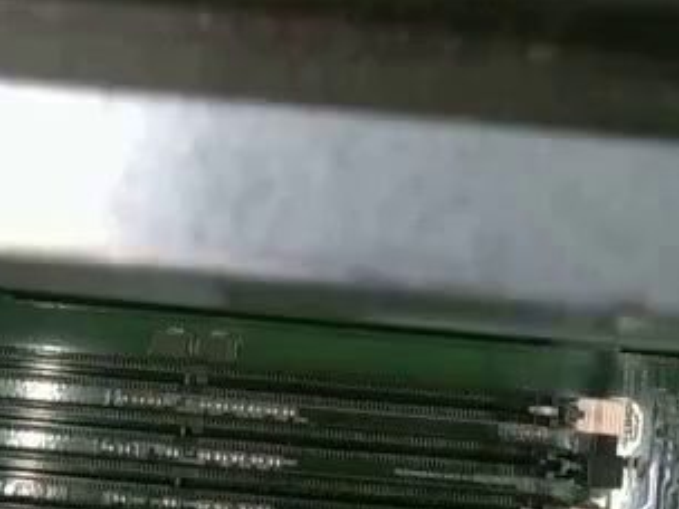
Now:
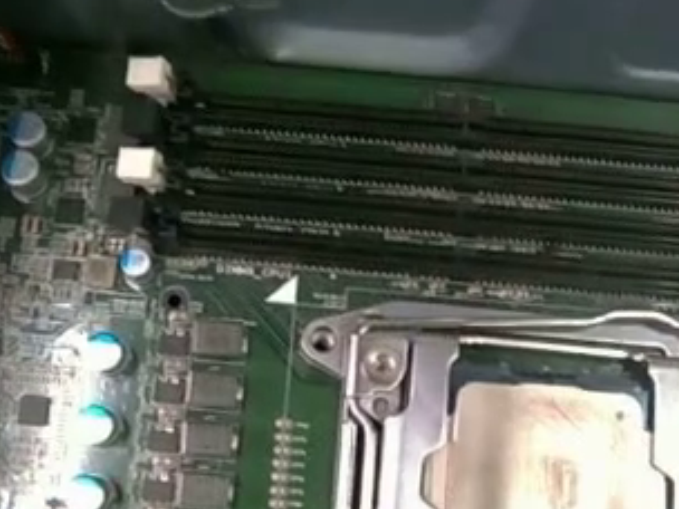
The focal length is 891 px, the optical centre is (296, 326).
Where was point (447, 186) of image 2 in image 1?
[171, 443]
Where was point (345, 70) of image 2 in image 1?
[65, 301]
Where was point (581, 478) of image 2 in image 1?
out of view
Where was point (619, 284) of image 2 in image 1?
out of view
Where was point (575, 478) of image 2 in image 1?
out of view
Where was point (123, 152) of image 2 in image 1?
out of view
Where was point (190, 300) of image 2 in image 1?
out of view
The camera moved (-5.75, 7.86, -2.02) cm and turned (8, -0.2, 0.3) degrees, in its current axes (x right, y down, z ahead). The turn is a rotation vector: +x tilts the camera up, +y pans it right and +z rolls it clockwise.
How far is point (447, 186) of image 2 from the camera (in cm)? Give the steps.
In image 1: (171, 443)
Lens distortion: small
With the camera's turn undone = (171, 443) rotated by (-8, 0.2, -0.3) degrees = (172, 573)
Shift in y = 573 - 186 = 387 px
Pixels from centre = 573 - 326 = 247 px
Depth = (focal length * move down - pixels from centre * move ahead) / shift = (891 * 7.86 - 247 * (-2.02)) / 387 = (7003.26 - (-498.94)) / 387 = 7502.2 / 387 = 19.4 cm
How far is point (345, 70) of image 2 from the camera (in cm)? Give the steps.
In image 1: (65, 301)
Lens distortion: small
With the camera's turn undone = (65, 301) rotated by (-8, 0.2, -0.3) degrees = (67, 427)
Shift in y = 427 - 70 = 357 px
Pixels from centre = 427 - 326 = 101 px
Depth = (focal length * move down - pixels from centre * move ahead) / shift = (891 * 7.86 - 101 * (-2.02)) / 357 = (7003.26 - (-204.02)) / 357 = 7207.28 / 357 = 20.2 cm
